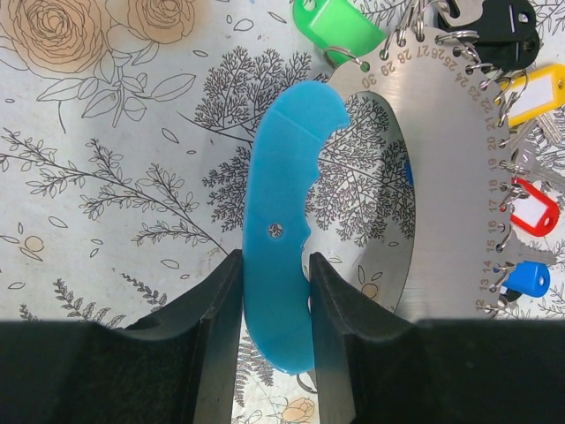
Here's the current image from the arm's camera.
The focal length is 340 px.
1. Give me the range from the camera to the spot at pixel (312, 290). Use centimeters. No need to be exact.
It's about 13 cm away.
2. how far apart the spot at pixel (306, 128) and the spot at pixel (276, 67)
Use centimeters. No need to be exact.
4 cm or so.
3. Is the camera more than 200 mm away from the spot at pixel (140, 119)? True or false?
False.
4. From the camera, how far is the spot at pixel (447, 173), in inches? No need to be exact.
Roughly 6 in.
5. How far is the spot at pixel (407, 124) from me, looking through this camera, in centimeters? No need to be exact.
Around 15 cm.
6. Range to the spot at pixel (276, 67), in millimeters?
It's about 152 mm away.
